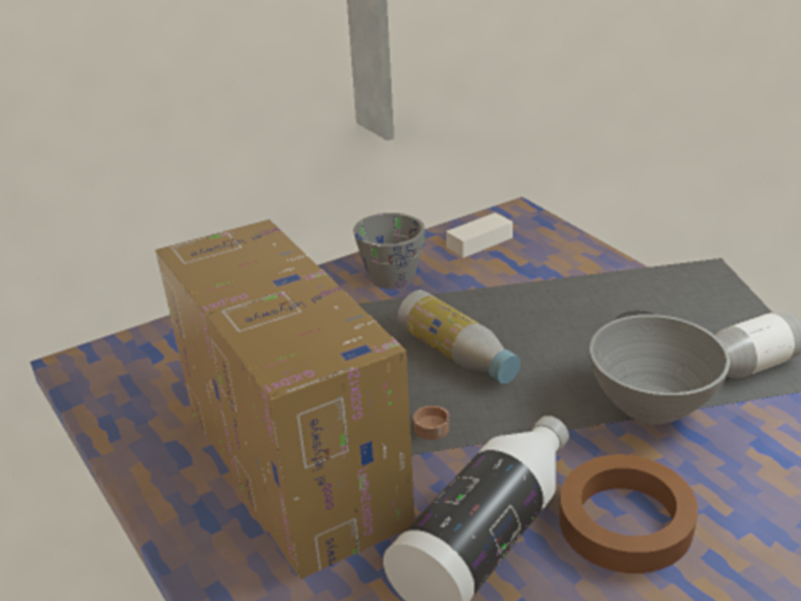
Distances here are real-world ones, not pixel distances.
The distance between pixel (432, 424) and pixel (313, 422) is 9 inches.
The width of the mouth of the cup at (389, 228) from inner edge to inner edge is 3 inches.
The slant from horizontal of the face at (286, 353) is 0°.
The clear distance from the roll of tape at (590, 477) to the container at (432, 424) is 5 inches.
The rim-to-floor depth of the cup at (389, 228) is 2 inches.
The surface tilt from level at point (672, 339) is 68°.
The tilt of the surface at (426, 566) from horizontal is 90°.
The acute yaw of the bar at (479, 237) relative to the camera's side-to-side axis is 36°.
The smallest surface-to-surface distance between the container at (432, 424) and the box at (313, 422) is 2 inches.
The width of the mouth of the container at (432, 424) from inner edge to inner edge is 1 inch.
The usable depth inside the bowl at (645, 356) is 2 inches.
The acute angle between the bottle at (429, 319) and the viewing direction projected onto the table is 37°.
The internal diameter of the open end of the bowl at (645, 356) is 5 inches.
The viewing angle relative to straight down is 58°.
